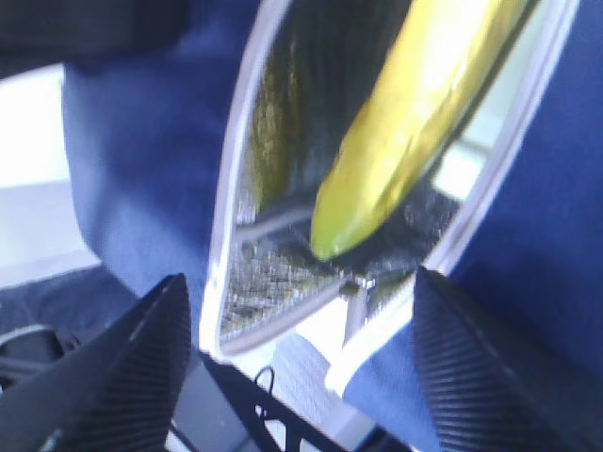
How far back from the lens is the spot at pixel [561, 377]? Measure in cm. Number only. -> 7.4
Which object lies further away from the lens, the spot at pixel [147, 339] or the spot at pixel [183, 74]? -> spot at pixel [183, 74]
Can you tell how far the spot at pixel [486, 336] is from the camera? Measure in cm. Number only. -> 8.6
